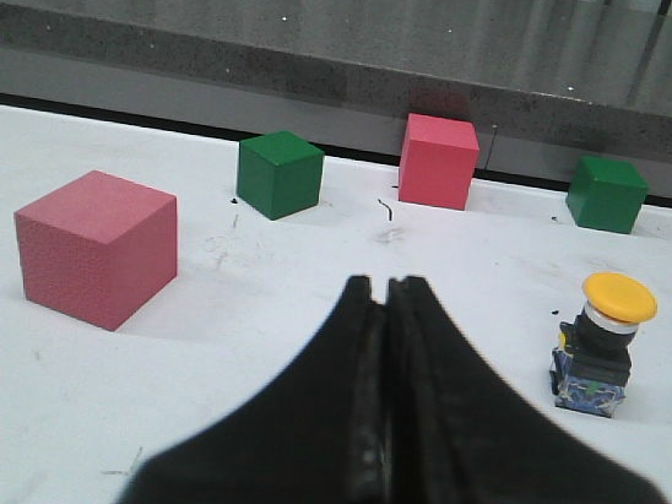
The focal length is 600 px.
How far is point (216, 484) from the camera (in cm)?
5.4
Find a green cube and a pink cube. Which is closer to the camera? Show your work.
Green cube: pixel (278, 166), depth ~ 44.3 cm
Pink cube: pixel (96, 239), depth ~ 31.2 cm
Depths: 31.2 < 44.3
Closer: pink cube
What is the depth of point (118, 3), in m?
0.575
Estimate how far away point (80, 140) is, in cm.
52.4
